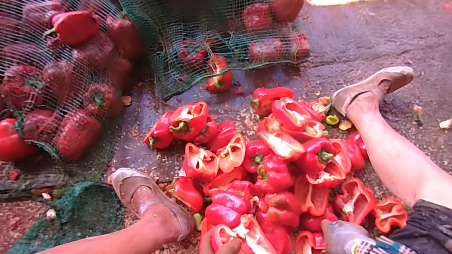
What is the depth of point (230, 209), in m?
0.55
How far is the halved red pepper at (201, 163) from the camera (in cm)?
63.3
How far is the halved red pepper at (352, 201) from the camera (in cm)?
65.5
